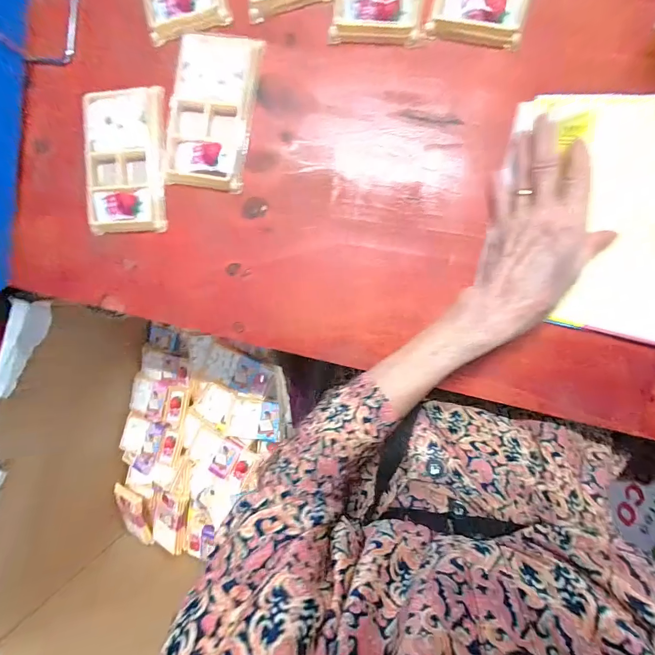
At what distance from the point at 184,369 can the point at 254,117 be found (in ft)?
1.68

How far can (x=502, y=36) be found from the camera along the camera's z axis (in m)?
0.28

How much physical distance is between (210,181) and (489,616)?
379mm

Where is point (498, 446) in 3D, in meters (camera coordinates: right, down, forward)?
(0.155, 0.108, 0.311)

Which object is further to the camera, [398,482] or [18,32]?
[18,32]

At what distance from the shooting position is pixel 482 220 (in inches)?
11.65

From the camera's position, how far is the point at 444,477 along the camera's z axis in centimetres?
28.2

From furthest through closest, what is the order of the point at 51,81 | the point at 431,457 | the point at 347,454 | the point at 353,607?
the point at 51,81 → the point at 431,457 → the point at 347,454 → the point at 353,607

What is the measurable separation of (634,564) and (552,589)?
0.06m

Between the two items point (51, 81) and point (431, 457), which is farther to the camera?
point (51, 81)

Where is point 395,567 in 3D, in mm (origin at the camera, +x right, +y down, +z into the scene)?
(45, 159, 227)

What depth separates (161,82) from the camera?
0.35 m

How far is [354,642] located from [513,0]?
1.505 ft

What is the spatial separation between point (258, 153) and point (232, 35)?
11.1cm

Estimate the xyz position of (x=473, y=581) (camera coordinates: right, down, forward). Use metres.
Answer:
(0.083, 0.144, 0.195)

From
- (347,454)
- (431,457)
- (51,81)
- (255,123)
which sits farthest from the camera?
(51,81)

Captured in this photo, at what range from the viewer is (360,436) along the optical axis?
0.27m

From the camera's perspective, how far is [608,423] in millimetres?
293

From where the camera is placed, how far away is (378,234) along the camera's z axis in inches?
12.53

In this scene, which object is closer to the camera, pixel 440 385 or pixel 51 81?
pixel 440 385

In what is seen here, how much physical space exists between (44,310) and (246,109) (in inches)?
15.44

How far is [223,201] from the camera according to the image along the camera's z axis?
328mm

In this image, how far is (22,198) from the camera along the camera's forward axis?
1.218 ft
